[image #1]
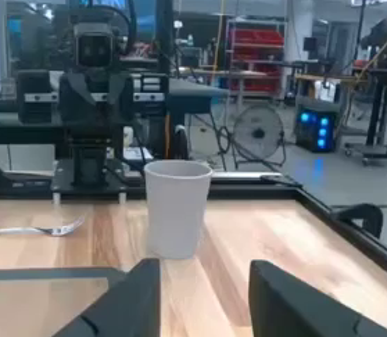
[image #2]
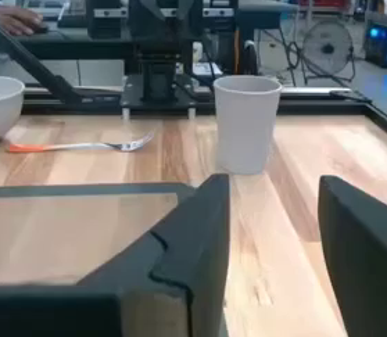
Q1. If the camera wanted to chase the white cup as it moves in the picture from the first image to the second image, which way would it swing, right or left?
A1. right

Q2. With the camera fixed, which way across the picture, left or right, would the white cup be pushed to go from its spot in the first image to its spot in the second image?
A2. right

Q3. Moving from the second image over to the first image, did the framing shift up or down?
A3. up

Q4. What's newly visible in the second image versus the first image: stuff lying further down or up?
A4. down

